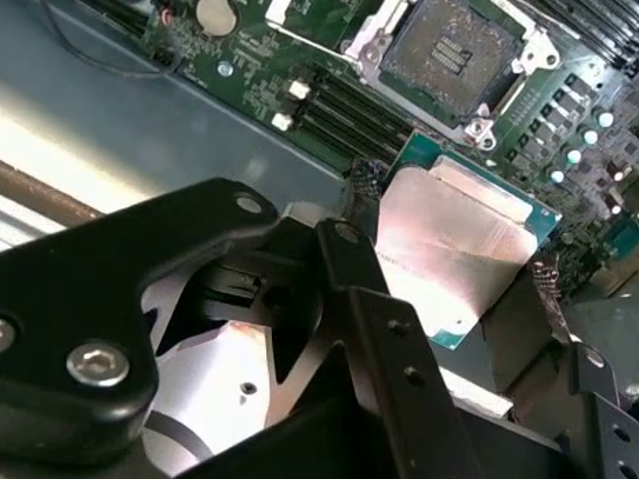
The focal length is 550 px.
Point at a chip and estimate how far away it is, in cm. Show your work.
Pixel: (449, 53)
Opposite edges: (405, 22), (497, 80)
Size in pixels = sqrt((497 - 405)^2 + (80 - 22)^2) = 109 px
True size ≈ 5.8 cm
Depth = focal length * true size / size in pixels = 550 * 5.8 / 109 = 29.3 cm
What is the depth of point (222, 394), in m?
0.402
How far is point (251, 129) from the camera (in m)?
0.307
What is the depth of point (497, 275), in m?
0.147
